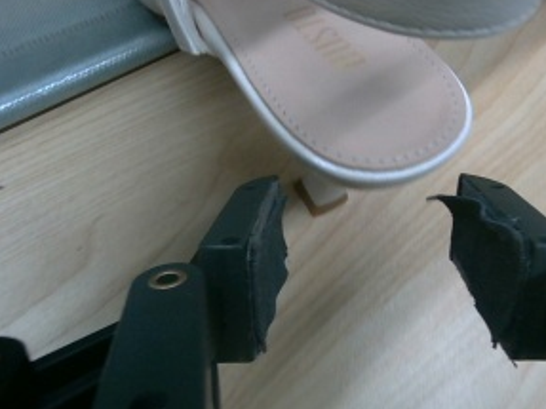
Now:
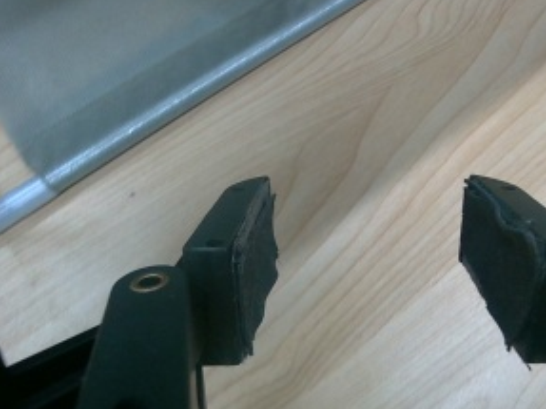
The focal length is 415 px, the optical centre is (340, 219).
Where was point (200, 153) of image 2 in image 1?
[100, 141]
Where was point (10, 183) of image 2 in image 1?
out of view
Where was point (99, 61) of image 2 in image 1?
out of view
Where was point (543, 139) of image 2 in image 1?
[497, 145]
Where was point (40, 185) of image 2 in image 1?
out of view
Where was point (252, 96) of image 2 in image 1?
[171, 80]
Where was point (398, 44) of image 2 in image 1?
hidden
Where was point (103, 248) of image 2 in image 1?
out of view
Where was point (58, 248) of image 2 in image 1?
out of view
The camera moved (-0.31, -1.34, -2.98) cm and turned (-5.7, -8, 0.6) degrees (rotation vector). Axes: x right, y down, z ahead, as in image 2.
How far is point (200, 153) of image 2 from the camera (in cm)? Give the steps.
Match in image 1: (100, 141)
Lens distortion: small
Corrected for the turn = (100, 141) rotated by (5.7, 8, -0.6) degrees = (167, 106)
Parallax in y = 106 - 153 = -47 px
Pixels from centre = 106 - 219 = -113 px
Depth = (focal length * move down - pixels from centre * move ahead) / parallax = (415 * (-1.34) - (-113) * (-2.98)) / (-47) = (-556.1 - 336.74) / (-47) = -892.84 / (-47) = 19.0 cm
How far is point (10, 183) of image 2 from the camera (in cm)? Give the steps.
Match in image 1: out of view, so can't triangulate
Depth ~ 18.0 cm
